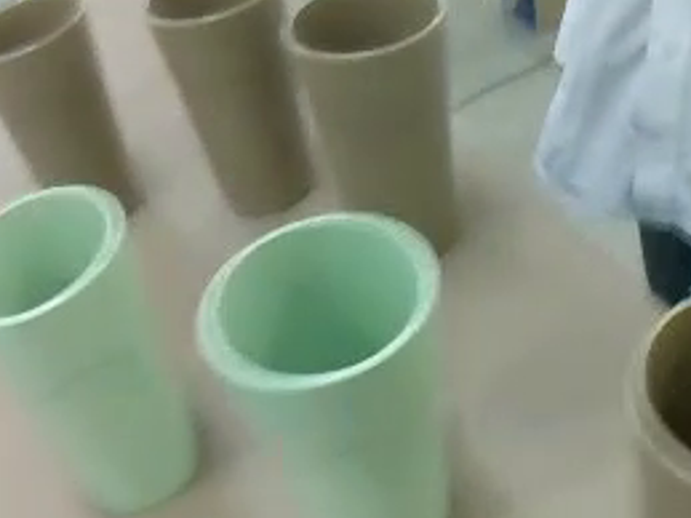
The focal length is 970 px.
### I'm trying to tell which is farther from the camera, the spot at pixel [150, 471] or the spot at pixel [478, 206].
the spot at pixel [478, 206]

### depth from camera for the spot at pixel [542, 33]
Its depth is about 2.547 m.

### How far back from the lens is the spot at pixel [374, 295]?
The camera is 0.405 m from the spot at pixel [374, 295].

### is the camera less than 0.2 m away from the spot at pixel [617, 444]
No.

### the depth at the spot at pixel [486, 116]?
It's roughly 2.298 m from the lens.

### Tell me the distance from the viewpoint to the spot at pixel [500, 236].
Approximately 0.604 m.

